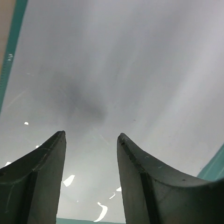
The straight-line distance between the gripper tips and the glossy pale sheet at [121, 56] is 0.07 m.
